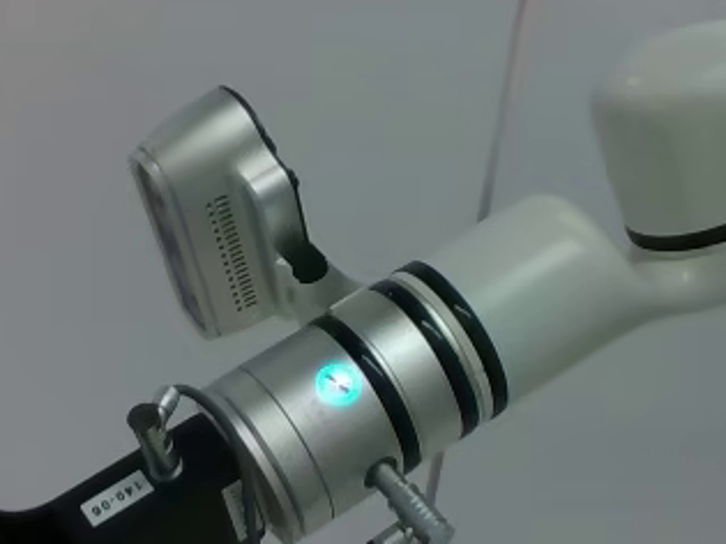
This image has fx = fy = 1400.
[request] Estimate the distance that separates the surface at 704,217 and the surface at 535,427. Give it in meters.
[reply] 0.329
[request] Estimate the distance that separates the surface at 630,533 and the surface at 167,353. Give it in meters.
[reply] 0.294
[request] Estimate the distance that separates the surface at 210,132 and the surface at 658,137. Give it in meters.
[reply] 0.152
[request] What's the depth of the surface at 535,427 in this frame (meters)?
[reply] 0.789
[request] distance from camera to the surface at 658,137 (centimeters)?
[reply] 47.3
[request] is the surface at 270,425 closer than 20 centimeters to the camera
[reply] no
